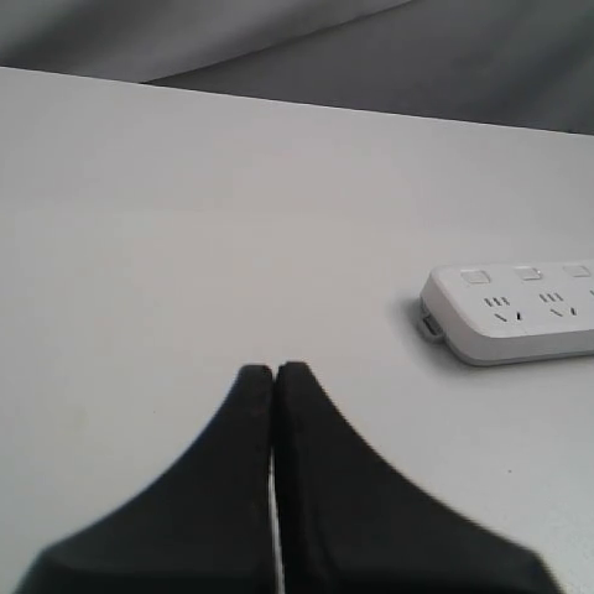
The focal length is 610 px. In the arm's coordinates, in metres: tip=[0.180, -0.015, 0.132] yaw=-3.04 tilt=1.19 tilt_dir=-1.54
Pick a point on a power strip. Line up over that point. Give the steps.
Power strip: at (499, 314)
Spot straight below the gripper: below the picture
Gap right in the picture: about 0.167 m
Gap up in the picture: about 0.192 m
Picture right, in the arm's axes = (cos(yaw), sin(yaw)) = (cos(-3.04), sin(-3.04)) = (-0.995, -0.101)
Picture up, in the arm's axes = (-sin(yaw), cos(yaw)) = (0.101, -0.995)
Move = gap right * picture right + gap up * picture up = 0.167 * (-0.995, -0.101) + 0.192 * (0.101, -0.995) = (-0.147, -0.208) m
Goal = tip + move = (0.180, -0.015) + (-0.147, -0.208) = (0.033, -0.223) m
Distance to move = sqrt((-0.147)^2 + (-0.208)^2) = 0.255 m
Lined up to begin with (within 0.02 m)? 0.255 >= 0.02, so no
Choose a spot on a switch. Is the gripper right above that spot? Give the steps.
Switch: at (477, 277)
Spot straight below the gripper: below the picture
Gap right in the picture: about 0.164 m
Gap up in the picture: about 0.228 m
Picture right, in the arm's axes = (cos(yaw), sin(yaw)) = (cos(-3.04), sin(-3.04)) = (-0.995, -0.101)
Picture up, in the arm's axes = (-sin(yaw), cos(yaw)) = (0.101, -0.995)
Move = gap right * picture right + gap up * picture up = 0.164 * (-0.995, -0.101) + 0.228 * (0.101, -0.995) = (-0.140, -0.243) m
Goal = tip + move = (0.180, -0.015) + (-0.140, -0.243) = (0.040, -0.258) m
Distance to move = sqrt((-0.140)^2 + (-0.243)^2) = 0.280 m
Lined up (within 0.02 m)? 0.280 >= 0.02, so no
